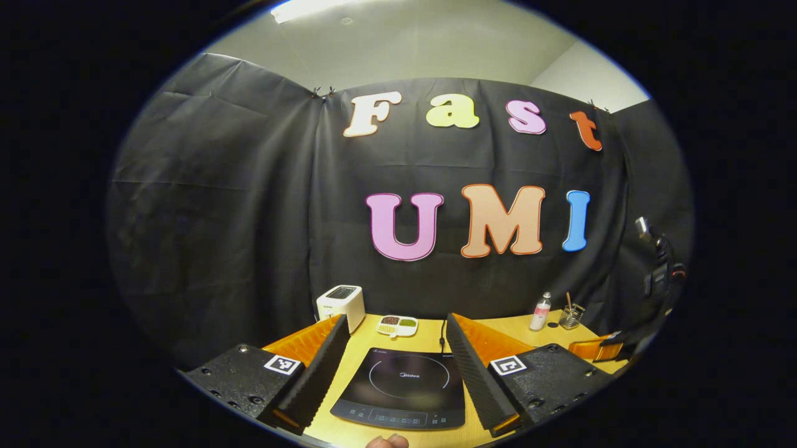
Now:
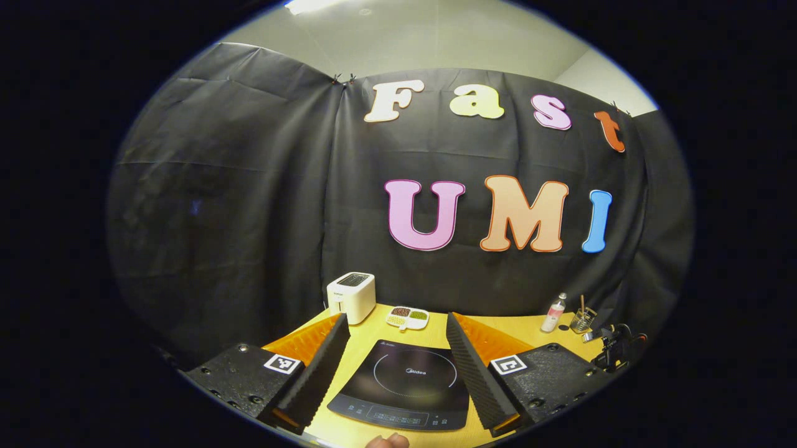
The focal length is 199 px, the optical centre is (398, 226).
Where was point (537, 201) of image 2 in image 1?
[514, 207]
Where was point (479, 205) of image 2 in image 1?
[457, 214]
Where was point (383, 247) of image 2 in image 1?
[368, 259]
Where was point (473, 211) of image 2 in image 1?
[452, 221]
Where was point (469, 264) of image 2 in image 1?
[452, 270]
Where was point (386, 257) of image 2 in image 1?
[371, 269]
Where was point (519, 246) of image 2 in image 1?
[499, 251]
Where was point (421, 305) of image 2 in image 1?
[410, 312]
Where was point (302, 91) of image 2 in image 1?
[282, 107]
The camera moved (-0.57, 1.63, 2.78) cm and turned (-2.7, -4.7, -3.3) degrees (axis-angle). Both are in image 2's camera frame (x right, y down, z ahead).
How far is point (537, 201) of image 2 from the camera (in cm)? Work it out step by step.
Match in image 1: (514, 207)
Lens distortion: too large to triangulate
Depth by eye ≈ 59.8 cm
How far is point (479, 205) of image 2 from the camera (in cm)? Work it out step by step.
Match in image 1: (457, 214)
Lens distortion: small
Without the rotation = (457, 214) rotated by (2.7, 4.7, 3.3) degrees = (476, 208)
Disparity in x = 476 - 479 = -3 px, too small to triangulate
Depth by eye ≈ 67.0 cm
